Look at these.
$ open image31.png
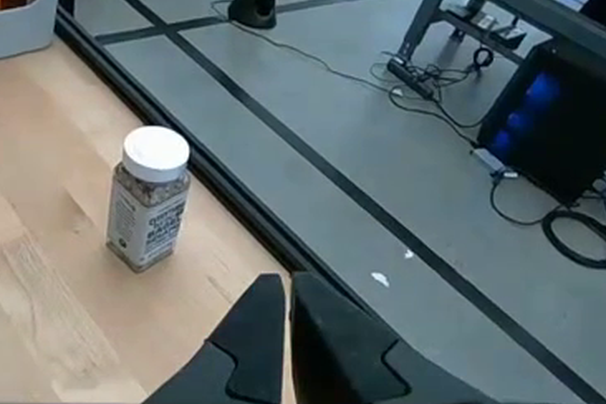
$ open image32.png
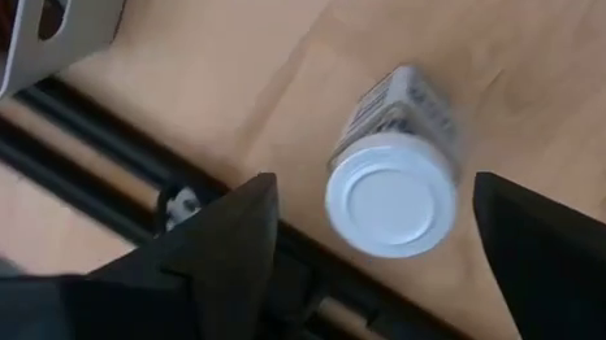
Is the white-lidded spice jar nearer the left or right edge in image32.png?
right
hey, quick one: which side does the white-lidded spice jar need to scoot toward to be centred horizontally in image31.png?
right
